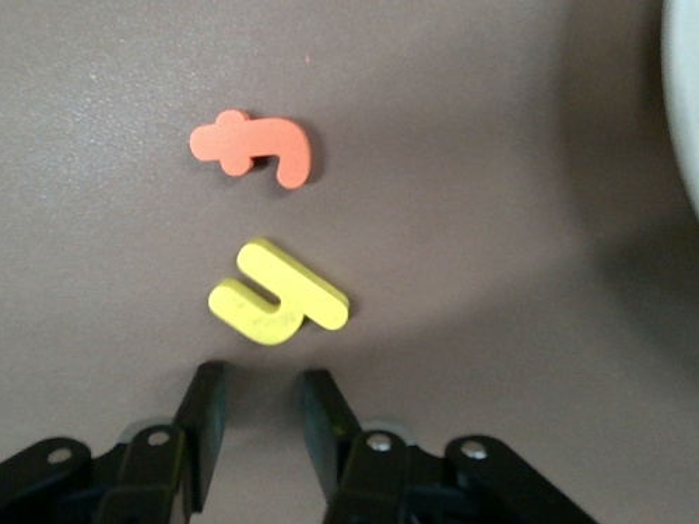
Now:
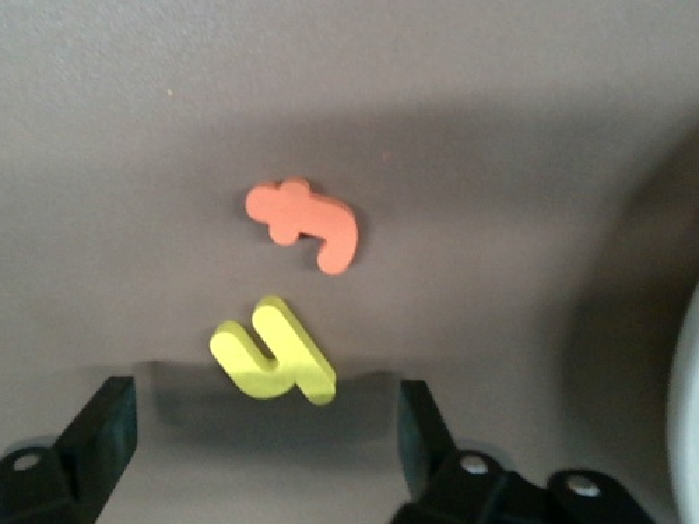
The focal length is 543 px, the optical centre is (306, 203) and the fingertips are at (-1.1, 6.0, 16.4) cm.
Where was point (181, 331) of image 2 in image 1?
[184, 305]
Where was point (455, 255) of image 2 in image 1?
[412, 129]
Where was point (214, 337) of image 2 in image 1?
[211, 295]
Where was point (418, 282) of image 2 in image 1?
[388, 169]
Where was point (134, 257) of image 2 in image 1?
[115, 247]
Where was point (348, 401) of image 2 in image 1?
[370, 319]
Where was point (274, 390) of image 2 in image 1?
[287, 329]
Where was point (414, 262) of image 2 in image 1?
[375, 150]
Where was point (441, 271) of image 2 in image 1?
[406, 150]
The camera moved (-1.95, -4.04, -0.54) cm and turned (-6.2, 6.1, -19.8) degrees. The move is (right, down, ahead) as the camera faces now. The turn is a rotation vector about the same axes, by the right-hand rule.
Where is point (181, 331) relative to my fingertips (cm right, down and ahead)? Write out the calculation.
Same point in image 1: (184, 305)
Lens distortion: small
Without the rotation = (184, 305) rotated by (6.2, -6.1, 19.8) degrees = (106, 190)
Shift in y = 190 − 331 = -141 px
Pixels from centre = 190 − 203 = -13 px
Depth = (focal length × move down − pixels from centre × move ahead) / shift = (543 × (-4.04) − (-13) × (-0.54)) / (-141) = (-2193.72 − 7.02) / (-141) = -2200.74 / (-141) = 15.6 cm
Right of the camera = (x − centre x) × depth / focal length = (181 − 306) × 15.6 / 543 = -3.6 cm
Down from the camera = (y − centre y) × depth / focal length = (331 − 203) × 15.6 / 543 = 3.7 cm
Offset = (right, down, depth) − fingertips = (-3.6, 3.7, 15.6) − (-1.1, 6.0, 16.4) = (-2.5, -2.3, -0.8) cm
Would the fingertips close on that exact spot? no
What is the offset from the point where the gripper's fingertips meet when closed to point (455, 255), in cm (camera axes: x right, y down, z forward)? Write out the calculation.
Same point in image 1: (412, 129)
Lens distortion: small
Without the rotation = (412, 129) rotated by (6.2, -6.1, 19.8) degrees = (384, 102)
Shift in y = 102 − 255 = -153 px
Pixels from centre = 102 − 203 = -101 px
Depth = (focal length × move down − pixels from centre × move ahead) / shift = (543 × (-4.04) − (-101) × (-0.54)) / (-153) = (-2193.72 − 54.54) / (-153) = -2248.26 / (-153) = 14.7 cm
Right of the camera = (x − centre x) × depth / focal length = (455 − 306) × 14.7 / 543 = 4.0 cm
Down from the camera = (y − centre y) × depth / focal length = (255 − 203) × 14.7 / 543 = 1.4 cm
Offset = (right, down, depth) − fingertips = (4.0, 1.4, 14.7) − (-1.1, 6.0, 16.4) = (5.1, -4.6, -1.7) cm
Would the fingertips close on that exact spot? no
